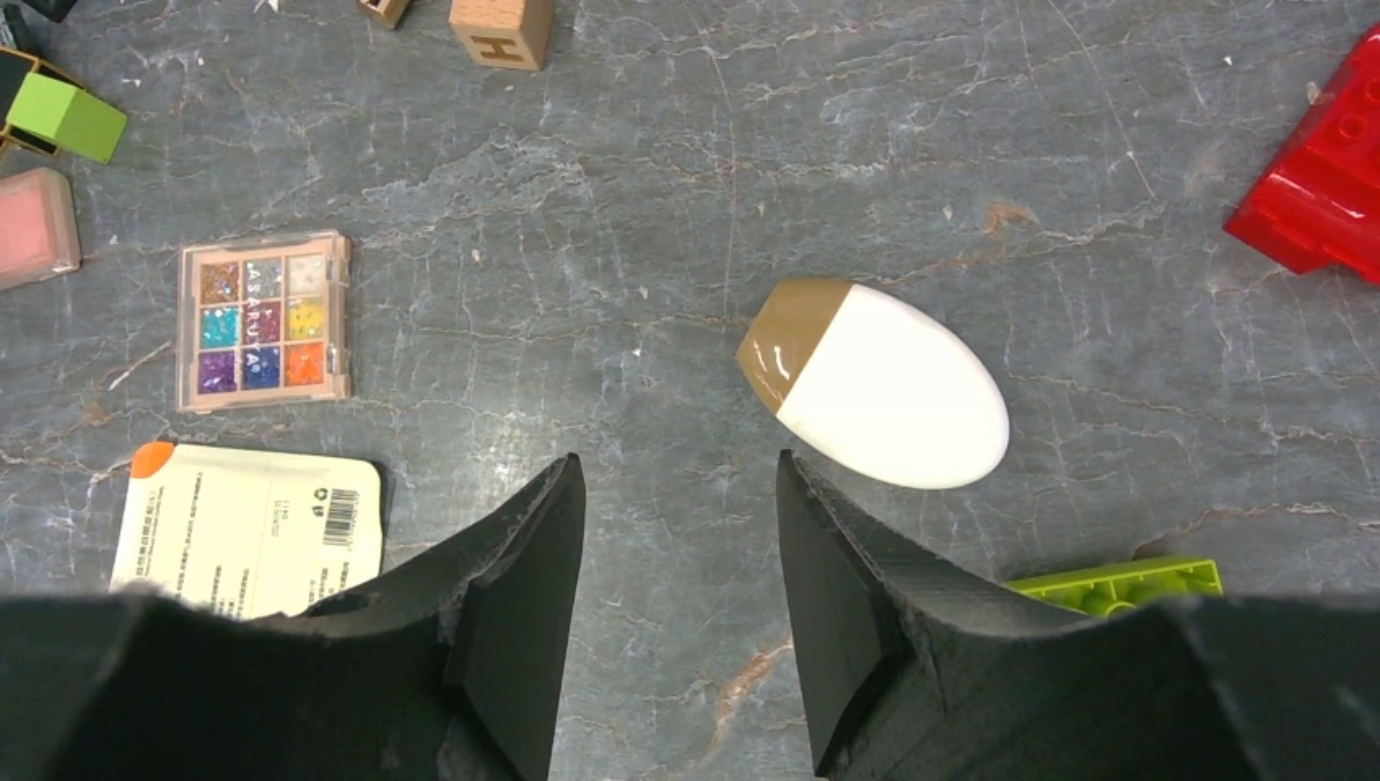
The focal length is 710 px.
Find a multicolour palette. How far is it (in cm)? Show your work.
Position in the image: (261, 321)
Edge pixels: (263, 239), (263, 402)
Size in pixels = 402 - 239 = 163 px
Real size ~ 6.9 cm
Distance from the camera = focal length * real size / size in pixels = 710 * 6.9 / 163 = 30.1 cm
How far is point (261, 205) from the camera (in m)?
0.305
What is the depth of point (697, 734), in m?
0.260
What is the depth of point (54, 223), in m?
0.301
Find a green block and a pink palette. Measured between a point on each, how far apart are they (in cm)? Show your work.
Green block: pixel (59, 113), depth ~ 29.3 cm
Pink palette: pixel (41, 251), depth ~ 30.1 cm
Gap in the image plane ~ 5.8 cm
Depth gap = 30.1 - 29.3 = 0.8 cm
Distance = sqrt(gap in the image plane**2 + depth gap**2) = sqrt(5.8**2 + 0.8**2) = 5.9 cm
